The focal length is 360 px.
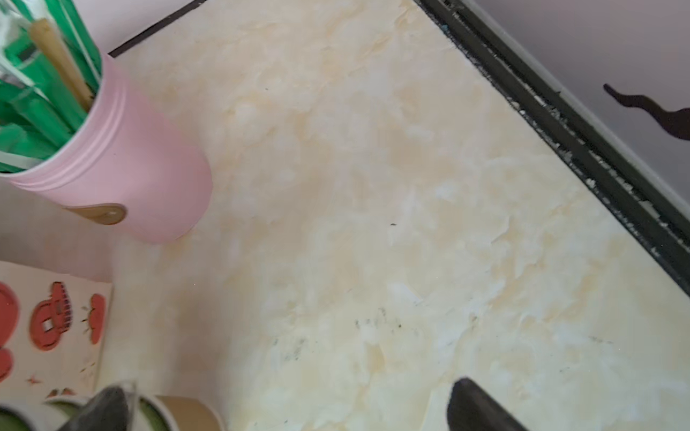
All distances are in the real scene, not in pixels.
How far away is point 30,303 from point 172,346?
115 mm

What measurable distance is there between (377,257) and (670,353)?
192 millimetres

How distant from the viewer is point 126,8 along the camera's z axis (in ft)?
1.412

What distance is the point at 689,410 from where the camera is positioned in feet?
0.873

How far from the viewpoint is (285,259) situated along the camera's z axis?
1.045 feet

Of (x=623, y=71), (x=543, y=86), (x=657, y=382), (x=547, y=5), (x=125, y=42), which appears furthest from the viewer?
(x=125, y=42)

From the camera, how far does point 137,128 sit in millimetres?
235

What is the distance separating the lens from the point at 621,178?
35.7cm

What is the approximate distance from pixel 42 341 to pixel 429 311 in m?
0.291

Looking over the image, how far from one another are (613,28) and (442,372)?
28.5cm

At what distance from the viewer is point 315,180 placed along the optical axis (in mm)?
339

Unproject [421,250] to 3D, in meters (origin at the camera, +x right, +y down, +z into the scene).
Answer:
(0.059, 0.026, 0.310)

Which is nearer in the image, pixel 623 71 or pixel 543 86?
pixel 623 71

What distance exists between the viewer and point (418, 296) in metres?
0.299

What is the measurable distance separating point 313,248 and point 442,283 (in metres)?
0.107

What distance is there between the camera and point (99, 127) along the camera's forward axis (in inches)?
8.05

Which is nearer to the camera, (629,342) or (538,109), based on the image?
(629,342)

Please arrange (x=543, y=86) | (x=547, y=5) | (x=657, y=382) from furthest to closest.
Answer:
(x=543, y=86) > (x=547, y=5) > (x=657, y=382)

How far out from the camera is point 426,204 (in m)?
0.321

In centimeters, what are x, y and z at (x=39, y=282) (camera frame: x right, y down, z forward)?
(-23.2, 4.9, 24.3)

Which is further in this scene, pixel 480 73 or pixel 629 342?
pixel 480 73

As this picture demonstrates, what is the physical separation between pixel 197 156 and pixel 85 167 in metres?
0.129

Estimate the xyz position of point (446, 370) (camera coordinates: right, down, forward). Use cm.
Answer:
(7.0, 10.4, 28.2)
